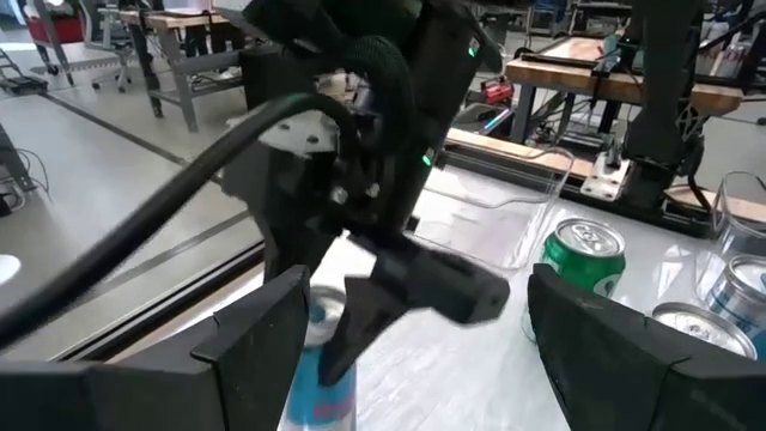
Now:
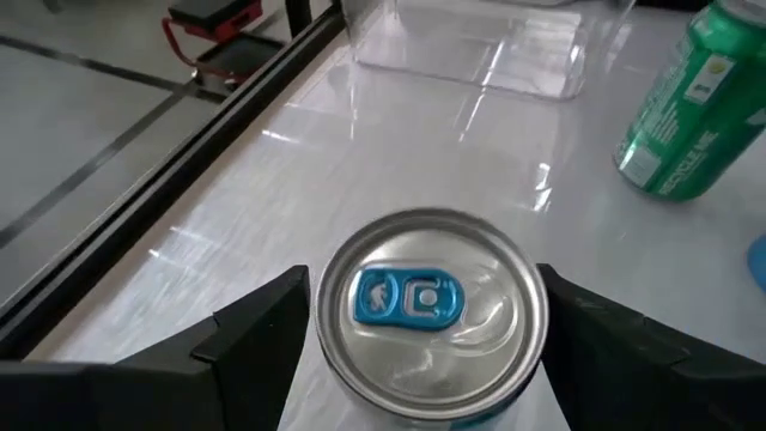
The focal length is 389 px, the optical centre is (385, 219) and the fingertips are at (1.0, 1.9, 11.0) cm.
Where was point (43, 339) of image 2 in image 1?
[118, 353]
